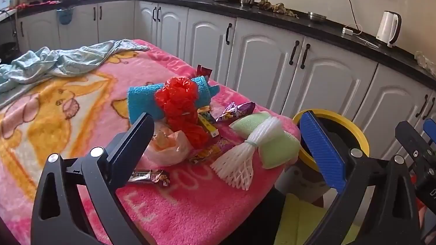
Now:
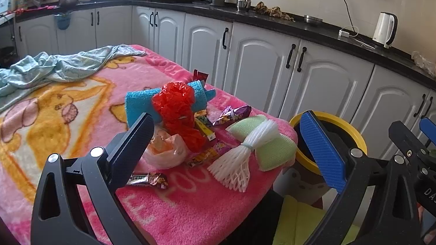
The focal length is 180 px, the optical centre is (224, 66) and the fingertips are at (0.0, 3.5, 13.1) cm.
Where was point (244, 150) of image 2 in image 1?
[248, 148]
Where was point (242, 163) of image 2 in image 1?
[246, 160]
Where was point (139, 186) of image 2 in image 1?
[141, 183]
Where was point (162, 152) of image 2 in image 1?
[165, 149]
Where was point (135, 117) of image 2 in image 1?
[136, 115]
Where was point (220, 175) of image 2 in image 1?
[223, 173]
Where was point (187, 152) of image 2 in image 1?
[190, 149]
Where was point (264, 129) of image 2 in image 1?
[268, 126]
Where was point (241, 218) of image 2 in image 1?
[243, 217]
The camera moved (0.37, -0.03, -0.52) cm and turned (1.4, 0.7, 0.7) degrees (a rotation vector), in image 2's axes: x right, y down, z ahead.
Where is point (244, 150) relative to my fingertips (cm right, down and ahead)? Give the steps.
In image 1: (248, 148)
Lens distortion: small
Corrected for the turn = (248, 148) rotated by (-1.4, -0.7, -0.7) degrees = (247, 153)
Parallax in x = 247 - 244 = 3 px, too small to triangulate
Depth ≈ 25.5 cm
Right of the camera ≈ 3.1 cm
Down from the camera ≈ 12.9 cm
From the fingertips = (right, down, depth) - fingertips = (3.1, 12.9, 25.5) - (0.0, 3.5, 13.1) = (3.1, 9.4, 12.4) cm
Between the fingers? no
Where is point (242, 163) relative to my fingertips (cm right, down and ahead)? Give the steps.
In image 1: (246, 160)
Lens distortion: too large to triangulate
Depth ≈ 24.5 cm
Right of the camera ≈ 2.8 cm
Down from the camera ≈ 14.7 cm
From the fingertips = (right, down, depth) - fingertips = (2.8, 14.7, 24.5) - (0.0, 3.5, 13.1) = (2.8, 11.2, 11.4) cm
Between the fingers? no
